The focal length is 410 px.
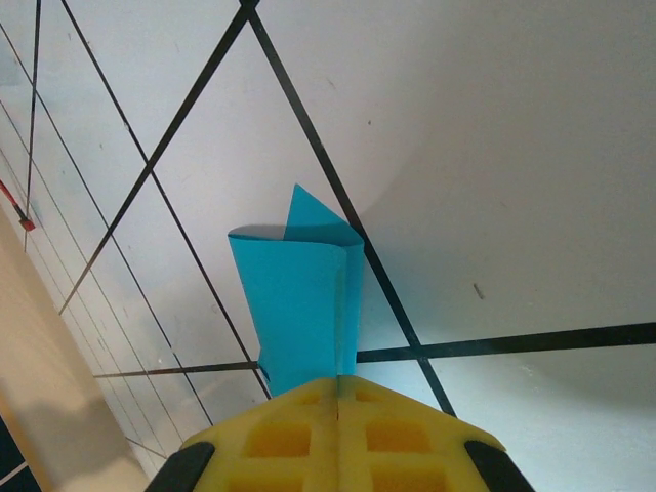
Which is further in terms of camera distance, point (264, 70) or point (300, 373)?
point (300, 373)

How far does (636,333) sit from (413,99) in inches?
2.33

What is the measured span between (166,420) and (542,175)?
14.76 inches

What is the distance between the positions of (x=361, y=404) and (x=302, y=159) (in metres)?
0.065

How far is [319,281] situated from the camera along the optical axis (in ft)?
0.400

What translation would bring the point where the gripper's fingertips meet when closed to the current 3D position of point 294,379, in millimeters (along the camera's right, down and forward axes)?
(-15, 15, 62)

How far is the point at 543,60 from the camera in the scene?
0.064 m

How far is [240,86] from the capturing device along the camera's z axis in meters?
0.117

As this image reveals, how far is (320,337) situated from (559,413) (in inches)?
2.76

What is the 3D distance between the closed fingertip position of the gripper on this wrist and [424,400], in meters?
0.034

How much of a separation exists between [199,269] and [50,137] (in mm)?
173

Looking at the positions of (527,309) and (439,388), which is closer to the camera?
(527,309)

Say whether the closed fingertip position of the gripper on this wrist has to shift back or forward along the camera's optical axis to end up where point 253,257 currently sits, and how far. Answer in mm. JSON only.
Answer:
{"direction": "forward", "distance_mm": 49}

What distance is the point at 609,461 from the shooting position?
0.082m

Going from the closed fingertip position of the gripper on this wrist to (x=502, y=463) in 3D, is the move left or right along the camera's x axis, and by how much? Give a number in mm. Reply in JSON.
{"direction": "right", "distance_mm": 23}

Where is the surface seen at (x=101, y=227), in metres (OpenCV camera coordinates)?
(-0.149, -0.015, 0.265)

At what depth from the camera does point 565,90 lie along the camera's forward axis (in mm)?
64

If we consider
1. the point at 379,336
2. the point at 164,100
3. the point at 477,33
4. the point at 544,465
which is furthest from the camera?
the point at 164,100

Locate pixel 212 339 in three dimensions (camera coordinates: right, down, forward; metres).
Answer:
(-0.058, 0.045, 0.206)

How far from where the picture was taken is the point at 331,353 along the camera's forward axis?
0.429 feet

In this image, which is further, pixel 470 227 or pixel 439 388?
pixel 439 388

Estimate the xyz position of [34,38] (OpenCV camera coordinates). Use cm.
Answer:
(-15.9, -11.5, 21.8)

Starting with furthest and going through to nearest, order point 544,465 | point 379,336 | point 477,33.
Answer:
point 379,336, point 544,465, point 477,33

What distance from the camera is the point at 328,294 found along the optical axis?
4.78 inches

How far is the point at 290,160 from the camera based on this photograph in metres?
0.114

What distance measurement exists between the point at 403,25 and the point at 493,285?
0.182ft

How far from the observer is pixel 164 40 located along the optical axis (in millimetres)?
134
